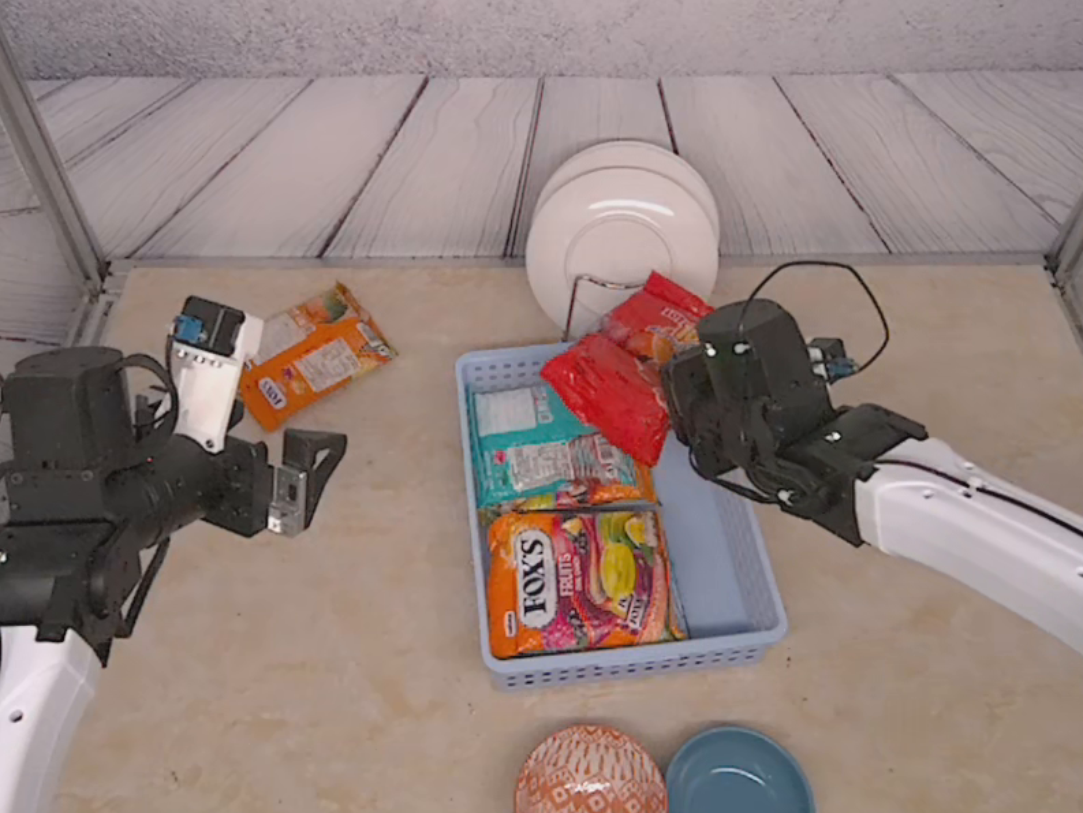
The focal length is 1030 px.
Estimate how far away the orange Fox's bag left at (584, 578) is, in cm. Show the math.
Edges: (578, 508), (589, 647)
Actual span ~ 12.4 cm
Apparent span = sqrt((589 - 578)**2 + (647 - 508)**2) = 139 px
Distance from the camera = focal length * actual span / apparent span = 1030 * 12.4 / 139 = 91.9 cm
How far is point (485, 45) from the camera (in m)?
1.047
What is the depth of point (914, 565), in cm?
60.2
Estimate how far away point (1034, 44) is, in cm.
104.7
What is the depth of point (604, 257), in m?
1.050
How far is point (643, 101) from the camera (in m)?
1.097
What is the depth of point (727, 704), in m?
0.895
